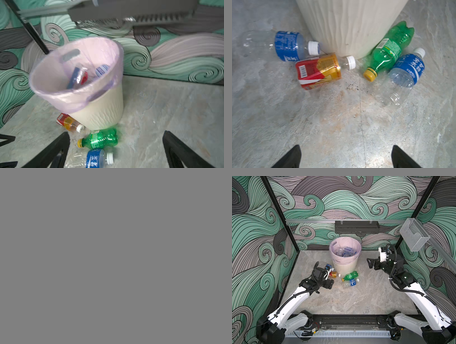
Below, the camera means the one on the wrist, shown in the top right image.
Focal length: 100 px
Prompt: Compute the depth of the red bottle at pixel (x=318, y=70) in camera coordinates. Give it in centimetres. No need to be exact. Tell me briefly.
Response: 22 centimetres or so.

Prompt: I want the one farther from the camera, the bin at pixel (x=352, y=17) or the blue bottle at pixel (x=286, y=45). Tell me briefly.
Response: Farther: the blue bottle

Prompt: Looking at this photo, what's the depth of pixel (x=302, y=89) (centimetres)? No need to be exact. Tell me briefly.
Response: Approximately 27 centimetres.

Prompt: What's nearer the camera in this picture, pixel (x=440, y=42) or pixel (x=395, y=63)? Answer in a sentence.
Response: That would be pixel (x=395, y=63).

Prompt: Looking at this photo, what's the depth of the table at pixel (x=247, y=122) (centimetres)? No need to be exact. Tell me briefly.
Response: 24 centimetres from the camera.

